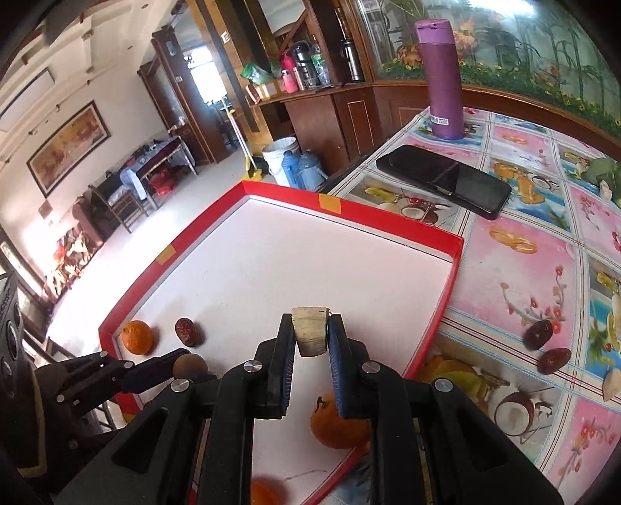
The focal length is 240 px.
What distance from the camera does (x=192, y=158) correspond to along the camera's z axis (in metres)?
3.23

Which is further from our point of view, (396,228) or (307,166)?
(307,166)

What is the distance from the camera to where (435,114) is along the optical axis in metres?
0.31

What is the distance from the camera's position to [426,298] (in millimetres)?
155

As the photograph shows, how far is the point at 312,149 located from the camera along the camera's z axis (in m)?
1.56

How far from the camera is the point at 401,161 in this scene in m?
0.27

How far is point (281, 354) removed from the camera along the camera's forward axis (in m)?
0.09

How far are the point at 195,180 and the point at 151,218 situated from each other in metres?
0.85

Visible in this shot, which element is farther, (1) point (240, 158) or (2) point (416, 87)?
(1) point (240, 158)

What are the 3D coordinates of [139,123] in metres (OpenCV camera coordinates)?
(-3.232, -2.592, 3.145)

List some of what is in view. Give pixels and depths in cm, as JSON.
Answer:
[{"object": "orange", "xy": [336, 425], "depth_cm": 9.4}, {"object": "pale beige fruit chunk", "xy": [309, 336], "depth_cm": 11.2}]

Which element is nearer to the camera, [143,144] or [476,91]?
[476,91]

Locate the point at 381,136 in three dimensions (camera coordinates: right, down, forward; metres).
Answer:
(0.450, -0.757, 1.284)

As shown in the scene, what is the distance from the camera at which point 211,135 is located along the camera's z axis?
3.02 m

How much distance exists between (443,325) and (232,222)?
0.807ft

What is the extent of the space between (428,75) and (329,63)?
3.925 ft

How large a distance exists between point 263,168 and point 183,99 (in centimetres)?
194.3

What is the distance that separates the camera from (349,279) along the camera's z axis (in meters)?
0.18
